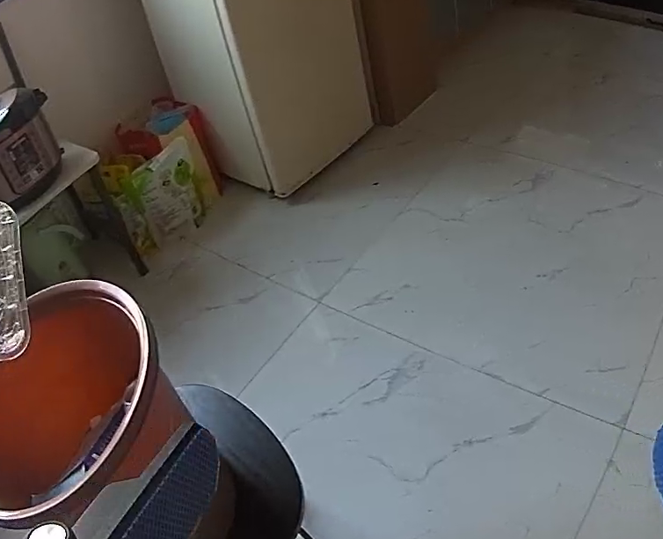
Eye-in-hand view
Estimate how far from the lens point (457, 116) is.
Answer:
roughly 1886 mm
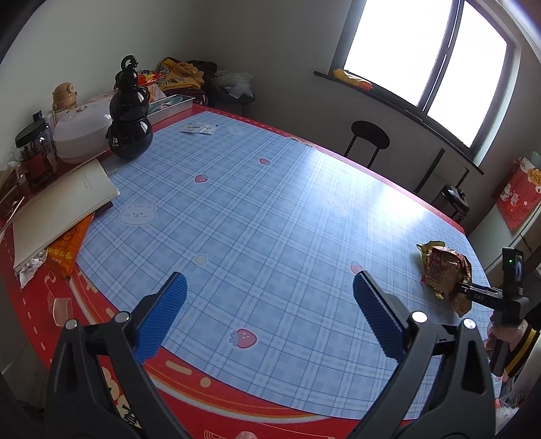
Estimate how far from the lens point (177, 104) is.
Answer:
roughly 558 mm
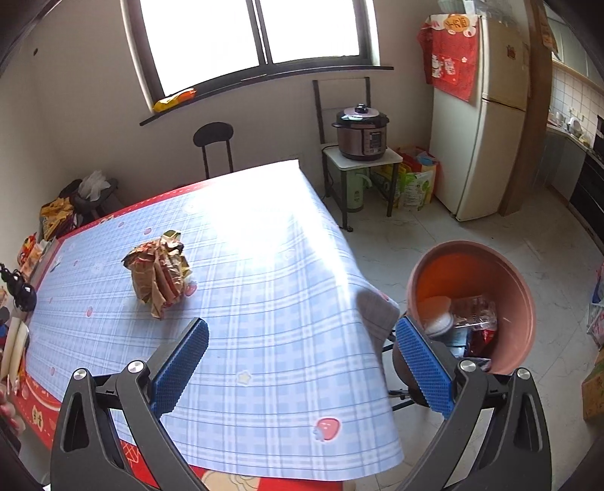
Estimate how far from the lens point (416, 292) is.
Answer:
roughly 319 mm
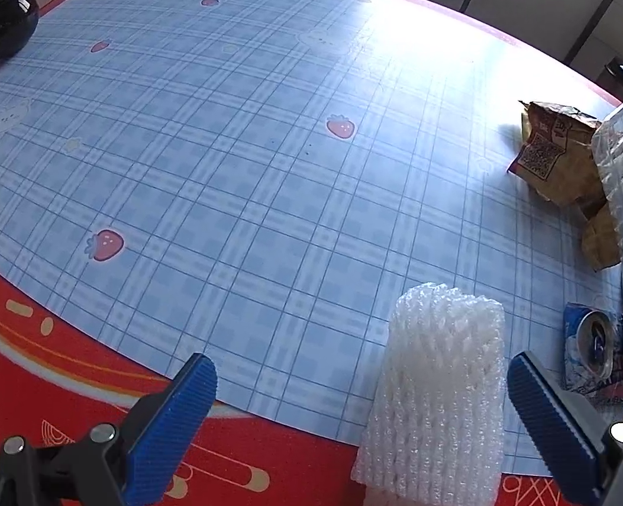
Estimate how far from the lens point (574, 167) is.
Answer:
roughly 257 mm
